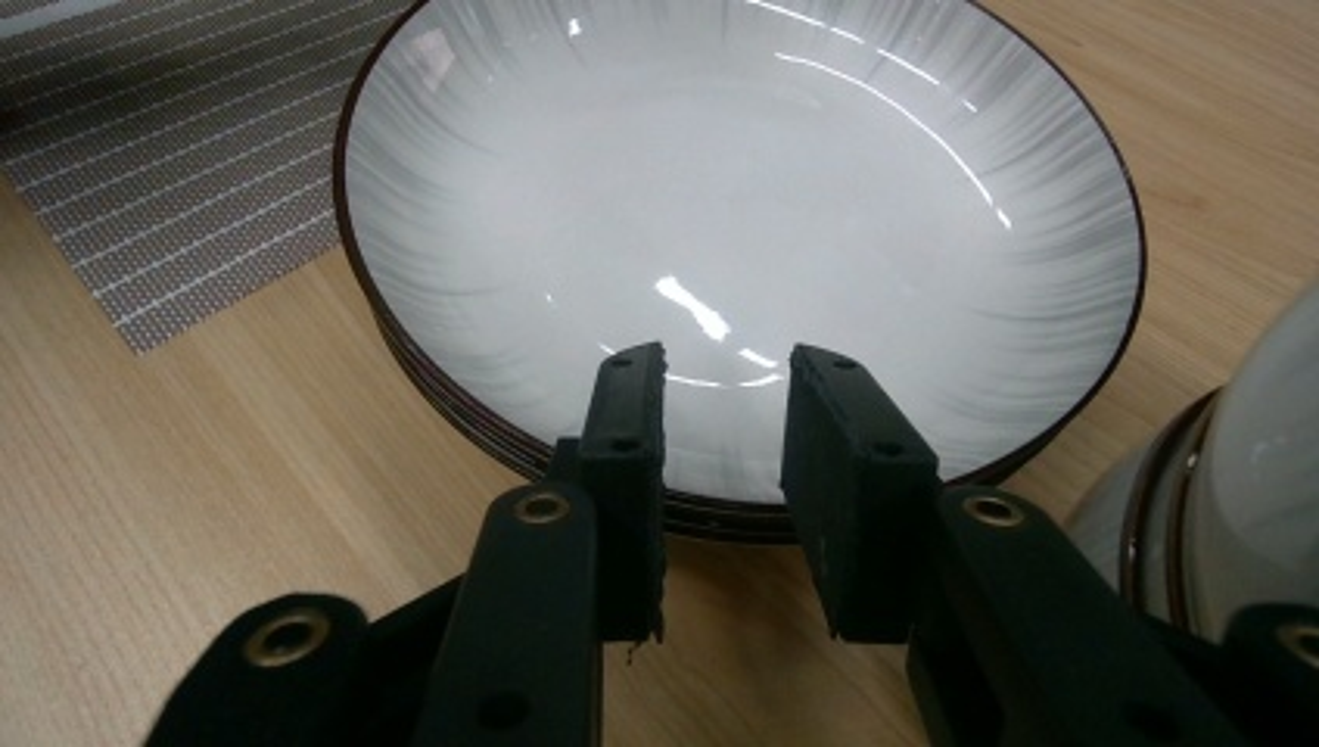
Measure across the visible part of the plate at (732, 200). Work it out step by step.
True size ≈ 16.7 cm
Edge pixels: (356, 272), (1143, 272)
Apparent size = 1143 − 356 = 787 px
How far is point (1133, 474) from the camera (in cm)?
10.2
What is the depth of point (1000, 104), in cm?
19.2
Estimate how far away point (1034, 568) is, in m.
0.061
